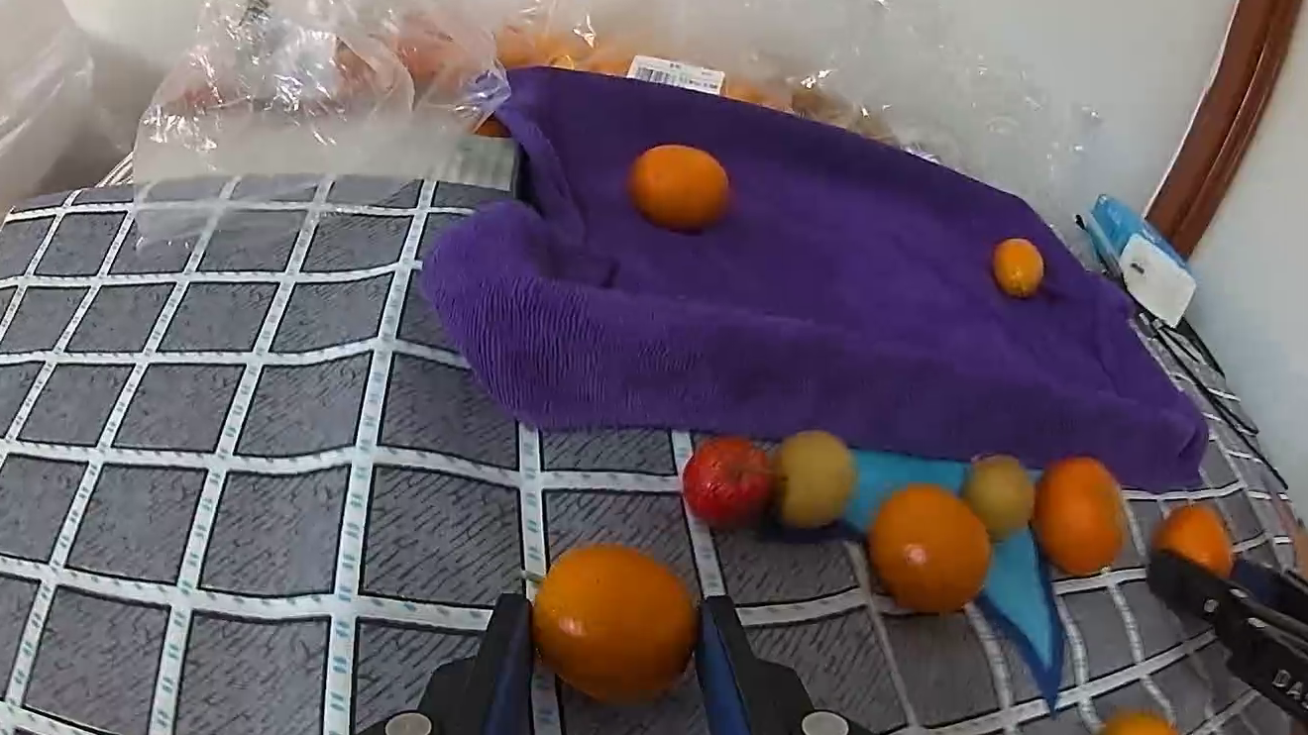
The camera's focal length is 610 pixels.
Between the smaller oval orange fruit near (680, 188) and the purple towel near (839, 299), how far is it? No need to be exact. ~77 millimeters
What gripper opening do I need for the tangerine near (613, 617)? No need to be exact. Close to 30 millimeters.
i need the depth for the tangerine near (613, 617)
No need to be exact. About 102 millimeters.
